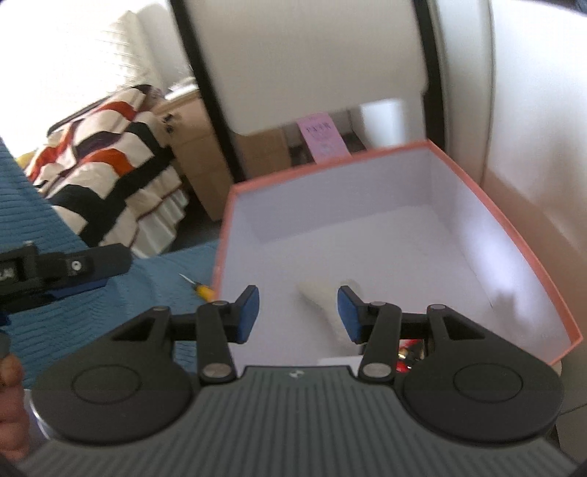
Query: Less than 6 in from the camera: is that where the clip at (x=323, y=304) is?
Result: nope
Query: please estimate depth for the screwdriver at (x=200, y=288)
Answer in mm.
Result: 387 mm
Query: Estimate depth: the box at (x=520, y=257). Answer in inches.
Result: 7.6 in
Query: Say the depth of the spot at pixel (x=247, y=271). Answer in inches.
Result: 13.9 in
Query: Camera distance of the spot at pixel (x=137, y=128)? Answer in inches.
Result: 32.3 in
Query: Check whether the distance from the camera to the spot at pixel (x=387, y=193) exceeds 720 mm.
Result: nope
